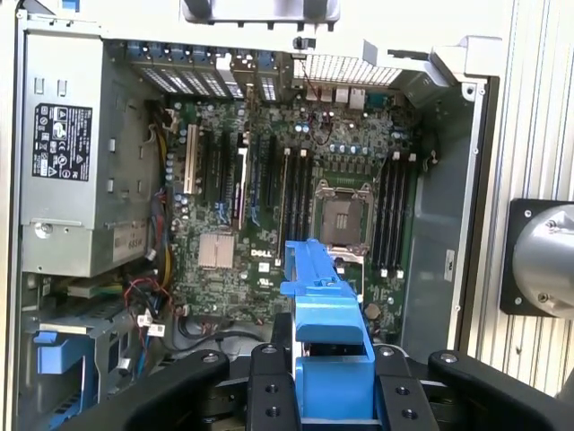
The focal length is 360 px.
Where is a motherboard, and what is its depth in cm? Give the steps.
Position in the image: (262, 175)
Edges: (172, 202), (411, 216)
Apparent span = √((411 − 172)² + (216 − 202)²) = 239 px
True span ≈ 31.0 cm
Distance from the camera = focal length × true span / apparent span = 360 × 31.0 / 239 = 46.7 cm
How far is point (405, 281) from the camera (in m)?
0.47
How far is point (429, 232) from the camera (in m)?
0.42
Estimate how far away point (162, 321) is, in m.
0.45
